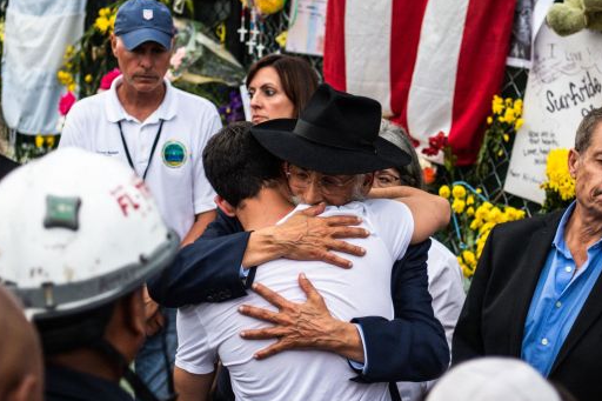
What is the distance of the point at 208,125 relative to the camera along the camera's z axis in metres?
5.49

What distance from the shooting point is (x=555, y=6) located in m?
5.22

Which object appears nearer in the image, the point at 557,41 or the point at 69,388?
the point at 69,388

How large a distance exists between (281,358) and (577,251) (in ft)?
4.17

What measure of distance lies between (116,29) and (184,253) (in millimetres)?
2664

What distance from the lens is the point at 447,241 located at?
585cm

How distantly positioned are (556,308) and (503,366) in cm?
198

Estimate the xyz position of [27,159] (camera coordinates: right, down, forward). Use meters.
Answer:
(-1.76, -0.26, 7.55)

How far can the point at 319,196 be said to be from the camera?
321 cm

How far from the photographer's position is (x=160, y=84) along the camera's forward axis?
5495mm

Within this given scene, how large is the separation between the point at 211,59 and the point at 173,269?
3726 mm

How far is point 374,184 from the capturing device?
4.15m

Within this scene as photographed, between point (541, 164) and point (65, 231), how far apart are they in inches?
155

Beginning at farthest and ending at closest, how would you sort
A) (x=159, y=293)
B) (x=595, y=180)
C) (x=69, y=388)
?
(x=595, y=180) → (x=159, y=293) → (x=69, y=388)

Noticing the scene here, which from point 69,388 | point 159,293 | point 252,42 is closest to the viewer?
point 69,388

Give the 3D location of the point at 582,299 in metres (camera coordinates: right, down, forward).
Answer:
(0.88, 0.31, 3.68)

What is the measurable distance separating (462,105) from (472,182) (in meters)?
0.39

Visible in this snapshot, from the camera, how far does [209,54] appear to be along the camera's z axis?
6.61 m

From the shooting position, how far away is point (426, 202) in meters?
3.60

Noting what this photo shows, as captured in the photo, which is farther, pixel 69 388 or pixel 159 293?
pixel 159 293

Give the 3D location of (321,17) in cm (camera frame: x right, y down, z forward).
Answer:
(11, -98, 634)

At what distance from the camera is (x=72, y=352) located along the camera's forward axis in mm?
1981
